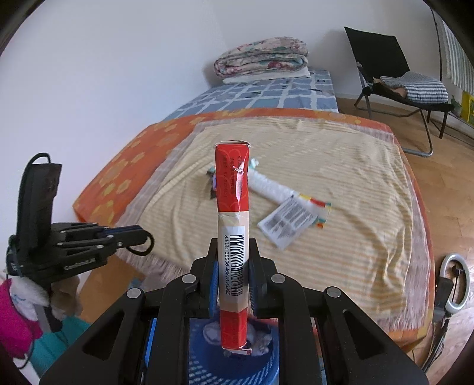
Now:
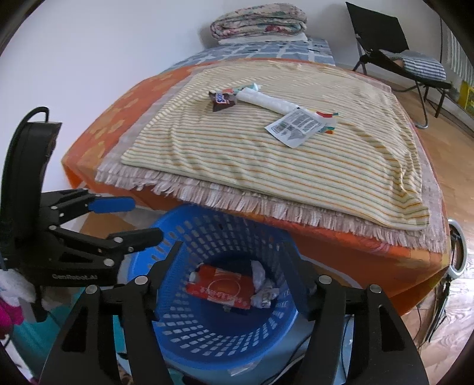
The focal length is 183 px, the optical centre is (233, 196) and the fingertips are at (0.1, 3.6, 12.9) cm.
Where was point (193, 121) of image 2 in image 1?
[192, 206]
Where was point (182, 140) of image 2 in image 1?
[183, 228]
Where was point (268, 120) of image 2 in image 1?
[262, 211]
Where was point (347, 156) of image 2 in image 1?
[332, 252]
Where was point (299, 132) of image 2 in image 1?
[290, 229]
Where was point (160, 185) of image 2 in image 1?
[165, 275]
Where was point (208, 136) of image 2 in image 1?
[206, 228]
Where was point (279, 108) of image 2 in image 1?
[274, 196]
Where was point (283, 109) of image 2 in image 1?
[277, 198]
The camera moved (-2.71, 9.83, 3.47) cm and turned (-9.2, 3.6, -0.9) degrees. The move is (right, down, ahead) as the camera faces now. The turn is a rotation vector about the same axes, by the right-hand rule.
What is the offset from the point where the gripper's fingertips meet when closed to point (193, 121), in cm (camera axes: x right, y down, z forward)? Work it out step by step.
In image 1: (192, 206)
Lens distortion: too large to triangulate
Depth by eye ≈ 30.9 cm
Right of the camera ≈ -7.4 cm
Down from the camera ≈ -13.7 cm
From the fingertips = (right, down, depth) − fingertips = (-7.4, -13.7, 30.9) − (0.1, 3.6, 12.9) = (-7.5, -17.3, 18.0) cm
Between the fingers? no
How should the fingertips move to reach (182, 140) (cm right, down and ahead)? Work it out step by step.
In image 1: (183, 228)
Lens distortion: too large to triangulate
Depth by eye ≈ 28.6 cm
Right of the camera ≈ -8.4 cm
Down from the camera ≈ -9.4 cm
From the fingertips = (right, down, depth) − fingertips = (-8.4, -9.4, 28.6) − (0.1, 3.6, 12.9) = (-8.5, -13.0, 15.7) cm
Between the fingers? no
